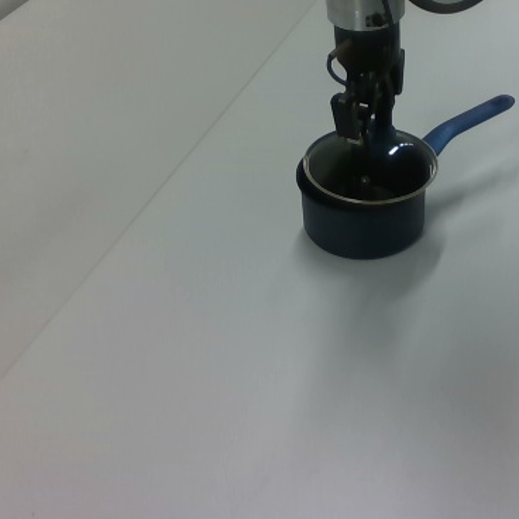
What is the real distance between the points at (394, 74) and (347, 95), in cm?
10.9
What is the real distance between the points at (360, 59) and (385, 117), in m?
0.133
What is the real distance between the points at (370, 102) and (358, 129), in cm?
3.3
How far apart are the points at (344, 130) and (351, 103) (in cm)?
4.8
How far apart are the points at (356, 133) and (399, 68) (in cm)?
11.5
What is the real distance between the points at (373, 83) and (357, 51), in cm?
5.3
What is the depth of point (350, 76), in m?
0.972
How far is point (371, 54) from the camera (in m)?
0.947
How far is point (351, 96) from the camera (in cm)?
97.3
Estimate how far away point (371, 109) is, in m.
0.998
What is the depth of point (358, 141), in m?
1.017
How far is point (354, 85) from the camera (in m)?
0.976
